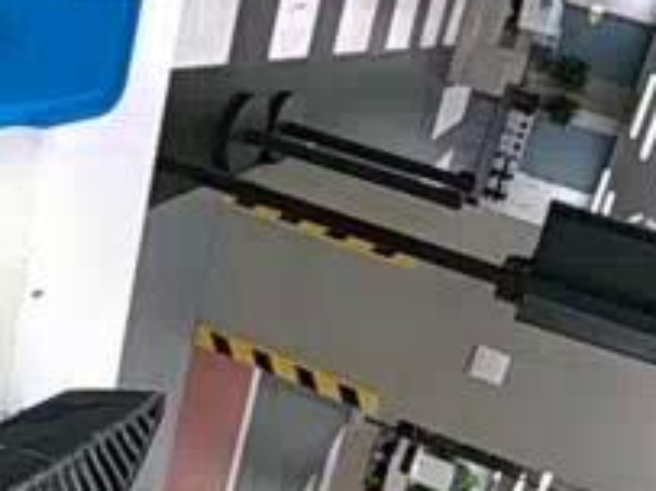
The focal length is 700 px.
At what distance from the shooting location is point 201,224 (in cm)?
261.3

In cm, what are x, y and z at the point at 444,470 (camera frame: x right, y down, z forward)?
(157.5, 299.2, 945.6)

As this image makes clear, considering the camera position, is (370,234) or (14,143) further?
(370,234)

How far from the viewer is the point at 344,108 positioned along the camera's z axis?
3.776m

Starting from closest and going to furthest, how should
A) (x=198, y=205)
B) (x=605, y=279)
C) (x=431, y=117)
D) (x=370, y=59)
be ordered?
(x=605, y=279)
(x=198, y=205)
(x=370, y=59)
(x=431, y=117)

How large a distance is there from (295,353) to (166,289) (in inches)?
21.94

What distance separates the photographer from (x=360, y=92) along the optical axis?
3.978 meters

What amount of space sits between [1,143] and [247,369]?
318.9 cm

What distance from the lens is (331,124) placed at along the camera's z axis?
368.4 cm

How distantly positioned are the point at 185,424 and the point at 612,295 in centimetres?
211.2

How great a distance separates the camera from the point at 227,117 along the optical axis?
2.544 m

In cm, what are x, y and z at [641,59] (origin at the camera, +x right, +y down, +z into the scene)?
(545.5, -323.2, 1138.0)

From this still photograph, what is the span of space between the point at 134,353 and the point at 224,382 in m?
0.975

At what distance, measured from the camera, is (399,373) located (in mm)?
2658

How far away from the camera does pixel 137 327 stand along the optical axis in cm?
246.8

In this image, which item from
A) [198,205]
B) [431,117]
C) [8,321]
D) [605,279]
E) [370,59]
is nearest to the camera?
[8,321]

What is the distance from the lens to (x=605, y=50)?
456.34 inches

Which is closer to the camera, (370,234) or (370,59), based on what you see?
(370,234)

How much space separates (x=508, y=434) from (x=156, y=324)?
52.35 inches

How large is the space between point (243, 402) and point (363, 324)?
1.342 metres

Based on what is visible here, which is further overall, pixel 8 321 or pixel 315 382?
pixel 315 382

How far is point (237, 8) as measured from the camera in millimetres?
2308

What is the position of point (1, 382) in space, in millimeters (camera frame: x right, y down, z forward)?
(-260, 109, 614)
